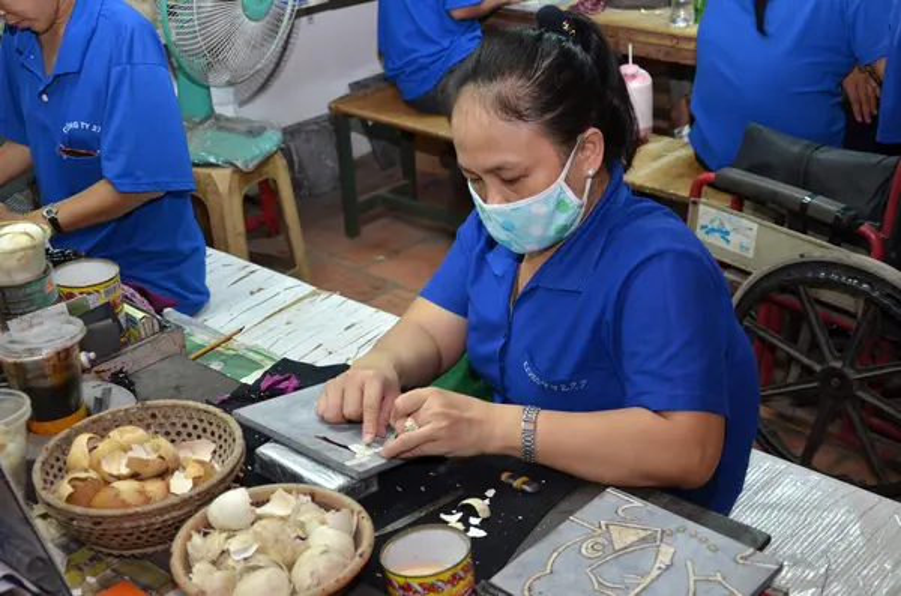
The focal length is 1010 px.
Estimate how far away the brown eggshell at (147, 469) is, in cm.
128.8
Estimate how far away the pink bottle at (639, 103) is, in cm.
367.7
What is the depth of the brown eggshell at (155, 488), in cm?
126.5
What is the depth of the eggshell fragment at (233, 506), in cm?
118.8
